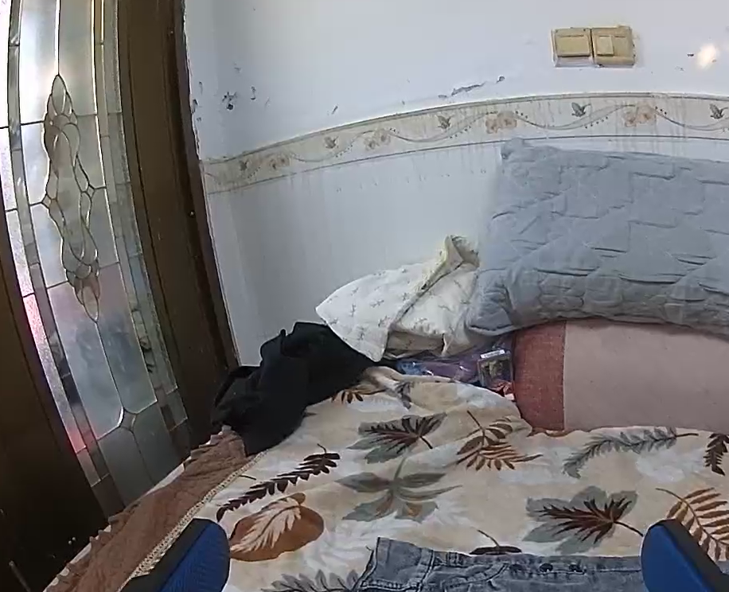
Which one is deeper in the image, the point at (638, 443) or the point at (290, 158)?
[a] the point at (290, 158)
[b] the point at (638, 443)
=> a
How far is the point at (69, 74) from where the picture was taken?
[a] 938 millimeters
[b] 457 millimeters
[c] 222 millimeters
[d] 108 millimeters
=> a
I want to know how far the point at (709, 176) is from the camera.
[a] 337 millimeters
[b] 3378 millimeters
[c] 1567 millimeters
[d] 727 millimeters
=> d
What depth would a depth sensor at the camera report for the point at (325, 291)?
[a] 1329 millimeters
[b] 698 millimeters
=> a
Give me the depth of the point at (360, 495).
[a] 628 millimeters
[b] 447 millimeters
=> a
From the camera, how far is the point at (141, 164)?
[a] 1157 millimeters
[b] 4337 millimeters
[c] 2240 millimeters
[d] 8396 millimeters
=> a
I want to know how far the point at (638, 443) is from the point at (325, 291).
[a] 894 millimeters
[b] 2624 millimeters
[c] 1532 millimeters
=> a
